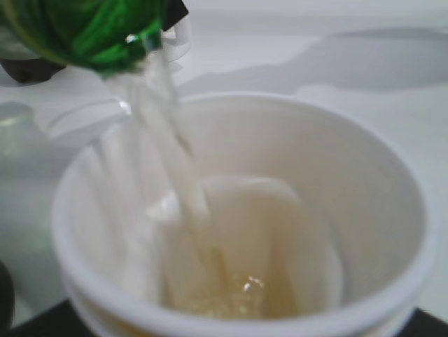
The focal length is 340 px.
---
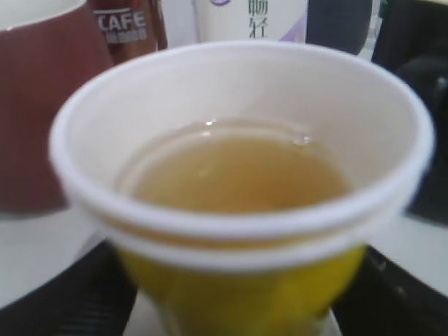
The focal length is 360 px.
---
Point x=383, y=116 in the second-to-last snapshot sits 25 centimetres from the camera.
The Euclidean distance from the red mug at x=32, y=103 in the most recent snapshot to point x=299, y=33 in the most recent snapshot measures 12 centimetres.
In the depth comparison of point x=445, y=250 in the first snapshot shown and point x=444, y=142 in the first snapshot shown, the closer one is point x=445, y=250 in the first snapshot shown.
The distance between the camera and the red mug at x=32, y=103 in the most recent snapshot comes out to 14 centimetres.
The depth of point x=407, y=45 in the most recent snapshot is 14 centimetres.
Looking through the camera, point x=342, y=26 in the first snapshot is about 36 centimetres away.
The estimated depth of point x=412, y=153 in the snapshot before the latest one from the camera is 22 centimetres.
